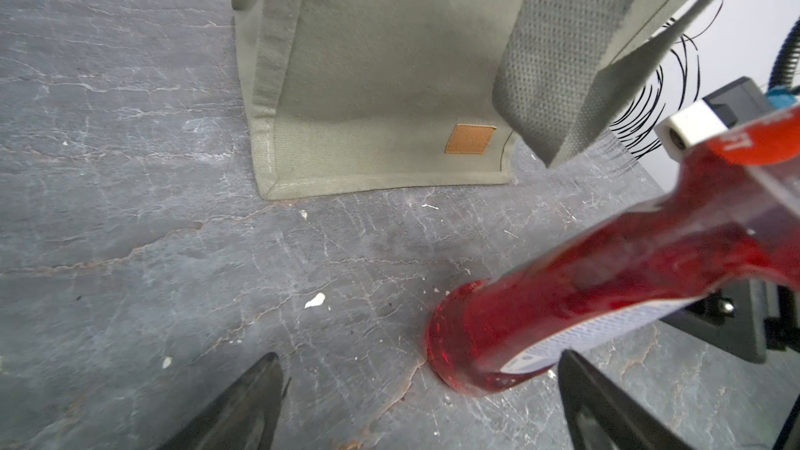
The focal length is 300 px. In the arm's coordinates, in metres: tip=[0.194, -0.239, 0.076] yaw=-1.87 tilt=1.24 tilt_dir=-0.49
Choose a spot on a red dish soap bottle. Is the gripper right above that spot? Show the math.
Red dish soap bottle: at (750, 216)
Where the gripper would land: (346, 394)
Offset right in the image ≈ 0.053 m
Offset up in the image ≈ 0.019 m
Image right, in the arm's axes = (cos(yaw), sin(yaw)) = (cos(-1.87), sin(-1.87)) = (-0.295, -0.956)
Image up, in the arm's axes = (-sin(yaw), cos(yaw)) = (0.956, -0.295)
Move = offset right × image right + offset up × image up = 0.053 × (-0.295, -0.956) + 0.019 × (0.956, -0.295) = (0.003, -0.056) m
Target = tip + move = (0.194, -0.239) + (0.003, -0.056) = (0.197, -0.295) m
Distance to move = √(0.003² + (-0.056)²) = 0.056 m
Lined up (within 0.02 m)? 0.056 ≥ 0.02, so no
